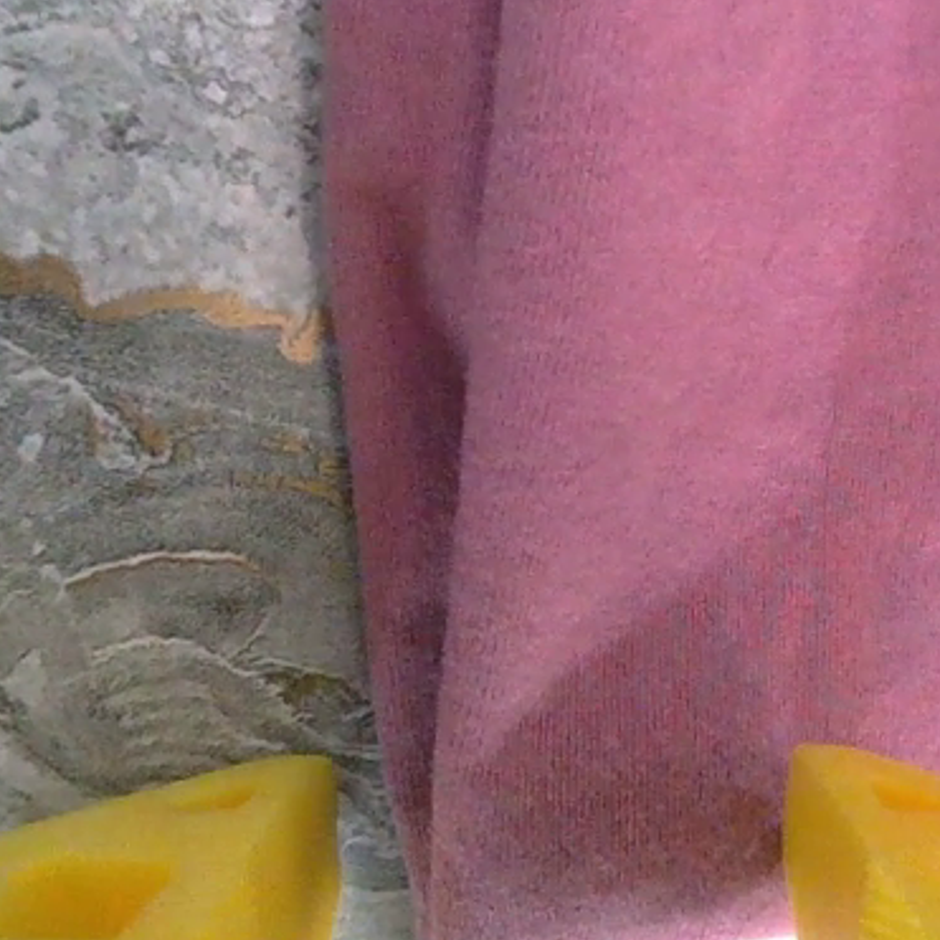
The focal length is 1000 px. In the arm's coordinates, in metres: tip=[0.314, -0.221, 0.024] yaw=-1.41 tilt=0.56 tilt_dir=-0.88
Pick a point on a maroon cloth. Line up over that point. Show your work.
Maroon cloth: pixel (834, 198)
Going straight down, the gripper lands at: (561, 801)
Offset right in the image: about 0.026 m
Offset up in the image: about 0.056 m
Image right, in the arm's axes = (cos(yaw), sin(yaw)) = (cos(-1.41), sin(-1.41)) = (0.160, -0.987)
Image up, in the arm's axes = (-sin(yaw), cos(yaw)) = (0.987, 0.160)
Move = offset right * image right + offset up * image up = 0.026 * (0.160, -0.987) + 0.056 * (0.987, 0.160) = (0.059, -0.017) m
New position = tip + move = (0.314, -0.221) + (0.059, -0.017) = (0.373, -0.238) m
Length of the move = sqrt(0.059^2 + (-0.017)^2) = 0.061 m
Lined up already (within 0.02 m)? 0.061 >= 0.02, so no
